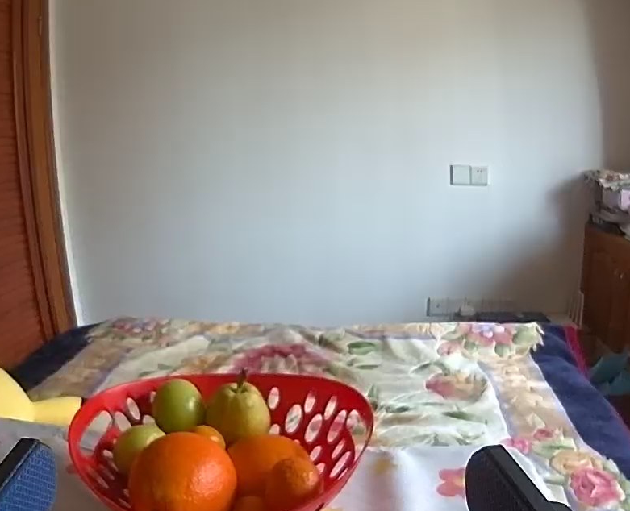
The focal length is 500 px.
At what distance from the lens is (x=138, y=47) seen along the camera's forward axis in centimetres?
208.4

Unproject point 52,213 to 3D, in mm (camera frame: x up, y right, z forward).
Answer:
(232, -1285, 2205)

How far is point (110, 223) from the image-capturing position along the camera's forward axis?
2.295 meters

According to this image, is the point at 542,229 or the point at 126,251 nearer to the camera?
the point at 542,229

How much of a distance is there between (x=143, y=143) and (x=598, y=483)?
2.177m

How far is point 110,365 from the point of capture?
47.75 inches

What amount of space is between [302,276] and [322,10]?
3.951 feet

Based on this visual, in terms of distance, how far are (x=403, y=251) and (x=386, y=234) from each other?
0.362ft

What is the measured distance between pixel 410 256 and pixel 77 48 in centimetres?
188.1

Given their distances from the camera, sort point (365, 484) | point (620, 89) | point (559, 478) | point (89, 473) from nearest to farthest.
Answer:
point (89, 473), point (365, 484), point (559, 478), point (620, 89)

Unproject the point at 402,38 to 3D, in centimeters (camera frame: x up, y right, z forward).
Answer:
(93.9, 39.4, 198.4)

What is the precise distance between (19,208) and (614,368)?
2039mm

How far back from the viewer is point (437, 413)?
1.044 meters

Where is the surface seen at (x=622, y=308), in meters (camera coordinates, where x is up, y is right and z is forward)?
(-0.180, 1.247, 1.721)

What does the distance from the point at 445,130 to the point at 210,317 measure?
4.579ft

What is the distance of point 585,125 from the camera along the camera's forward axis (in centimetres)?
197.7

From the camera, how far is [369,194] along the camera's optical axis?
84.85 inches

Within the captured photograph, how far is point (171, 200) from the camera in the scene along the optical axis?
7.349 ft

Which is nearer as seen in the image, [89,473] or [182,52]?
[89,473]

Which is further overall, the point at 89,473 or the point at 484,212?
the point at 484,212

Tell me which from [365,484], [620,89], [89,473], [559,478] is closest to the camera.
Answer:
[89,473]

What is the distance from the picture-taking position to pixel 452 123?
2.049 m

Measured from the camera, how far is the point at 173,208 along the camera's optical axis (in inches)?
88.52
